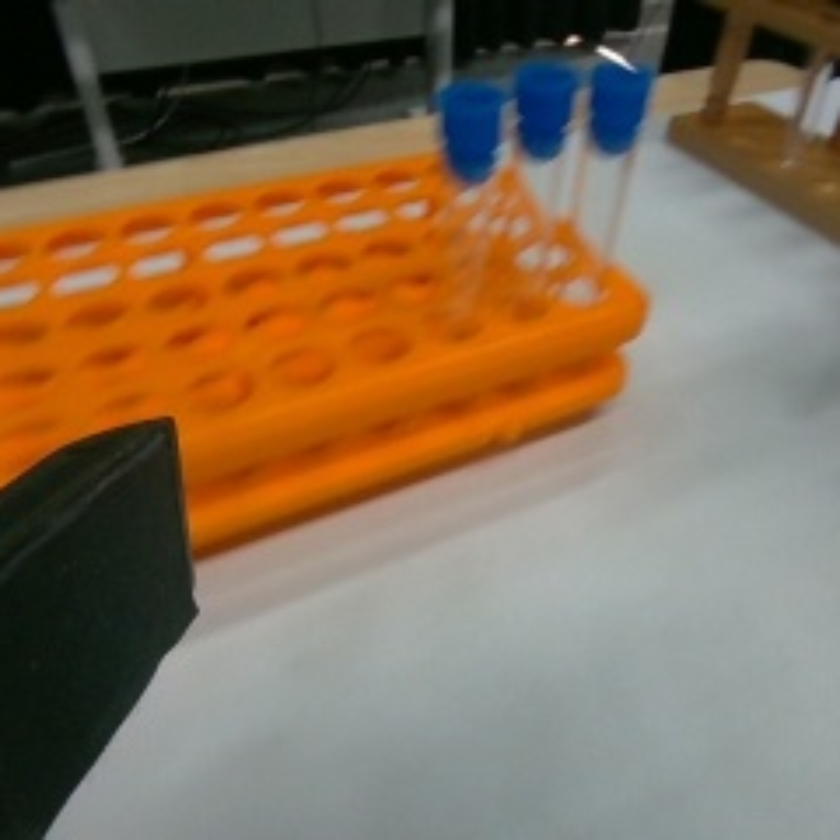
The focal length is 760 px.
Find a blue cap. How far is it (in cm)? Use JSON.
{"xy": [544, 82], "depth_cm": 18.3}
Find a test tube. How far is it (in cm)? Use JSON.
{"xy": [474, 99], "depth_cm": 17.4}
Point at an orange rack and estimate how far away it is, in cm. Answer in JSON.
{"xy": [232, 309], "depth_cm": 22.2}
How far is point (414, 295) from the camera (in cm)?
23.8
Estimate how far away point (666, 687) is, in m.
0.196
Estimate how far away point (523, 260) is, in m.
0.216
